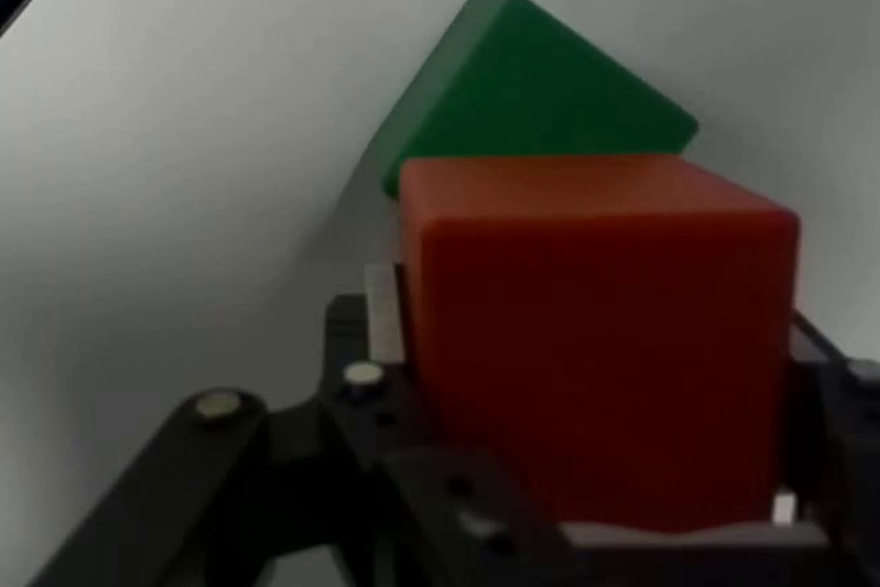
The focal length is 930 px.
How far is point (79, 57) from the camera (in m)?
0.24
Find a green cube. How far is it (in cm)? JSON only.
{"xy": [540, 86], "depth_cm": 18.9}
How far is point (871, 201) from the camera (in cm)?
24.9
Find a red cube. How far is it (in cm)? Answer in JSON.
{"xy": [594, 357], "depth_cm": 13.1}
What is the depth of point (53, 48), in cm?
23.5
